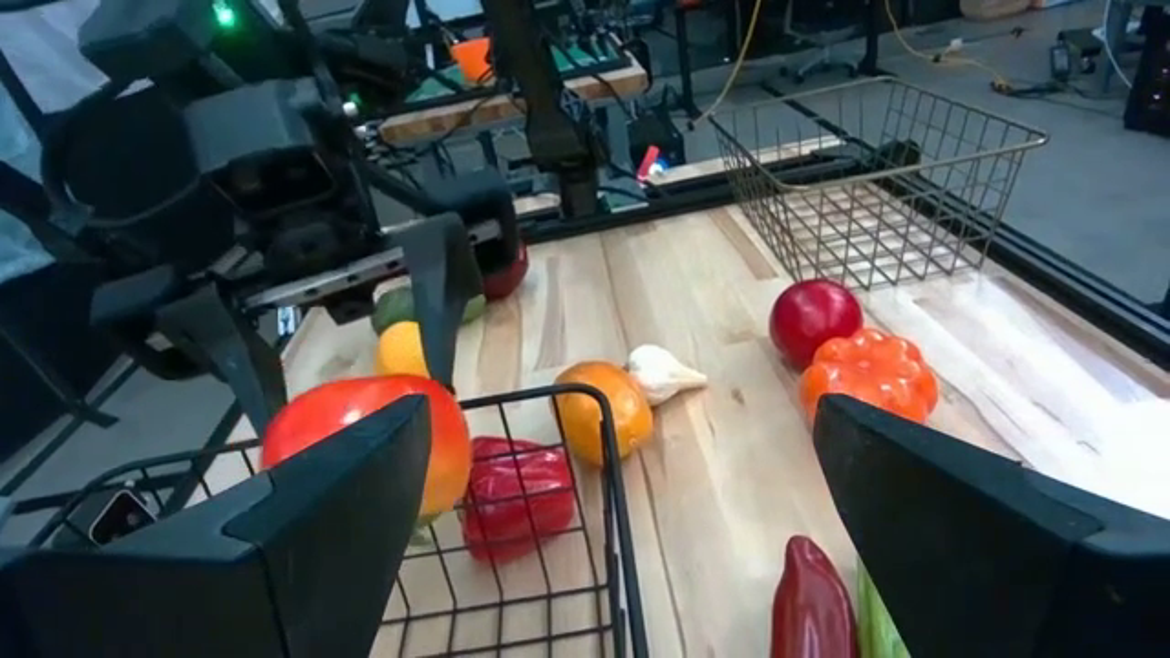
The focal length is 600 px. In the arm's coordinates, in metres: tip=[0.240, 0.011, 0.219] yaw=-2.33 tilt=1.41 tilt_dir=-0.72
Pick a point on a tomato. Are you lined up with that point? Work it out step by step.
Tomato: pixel (814, 309)
Where the gripper would land, going straight down: below the image
Error right in the image ~ 0.130 m
Error up in the image ~ 0.301 m
Image right, in the arm's axes = (cos(yaw), sin(yaw)) = (cos(-2.33), sin(-2.33)) = (-0.688, -0.725)
Image up, in the arm's axes = (-sin(yaw), cos(yaw)) = (0.725, -0.688)
Move = error right * image right + error up * image up = 0.130 * (-0.688, -0.725) + 0.301 * (0.725, -0.688) = (0.129, -0.301) m
Goal = tip + move = (0.240, 0.011) + (0.129, -0.301) = (0.369, -0.290) m
Distance to move = sqrt(0.129**2 + (-0.301)**2) = 0.327 m
Lined up (within 0.02 m)? 0.327 >= 0.02, so no
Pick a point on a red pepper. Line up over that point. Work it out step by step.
Red pepper: pixel (814, 627)
Where the gripper would land, going straight down: below the image
Error right in the image ~ 0.057 m
Error up in the image ~ 0.075 m
Image right, in the arm's axes = (cos(yaw), sin(yaw)) = (cos(-2.33), sin(-2.33)) = (-0.688, -0.725)
Image up, in the arm's axes = (-sin(yaw), cos(yaw)) = (0.725, -0.688)
Move = error right * image right + error up * image up = 0.057 * (-0.688, -0.725) + 0.075 * (0.725, -0.688) = (0.015, -0.093) m
Goal = tip + move = (0.240, 0.011) + (0.015, -0.093) = (0.255, -0.082) m
Distance to move = sqrt(0.015**2 + (-0.093)**2) = 0.094 m
Lined up before the move (within 0.02 m)? 0.094 >= 0.02, so no
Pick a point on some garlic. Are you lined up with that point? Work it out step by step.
Garlic: pixel (664, 377)
Where the gripper would land, going straight down: below the image
Error right in the image ~ 0.013 m
Error up in the image ~ 0.278 m
Image right, in the arm's axes = (cos(yaw), sin(yaw)) = (cos(-2.33), sin(-2.33)) = (-0.688, -0.725)
Image up, in the arm's axes = (-sin(yaw), cos(yaw)) = (0.725, -0.688)
Move = error right * image right + error up * image up = 0.013 * (-0.688, -0.725) + 0.278 * (0.725, -0.688) = (0.193, -0.201) m
Goal = tip + move = (0.240, 0.011) + (0.193, -0.201) = (0.433, -0.190) m
Distance to move = sqrt(0.193**2 + (-0.201)**2) = 0.279 m
Lined up (within 0.02 m)? 0.279 >= 0.02, so no
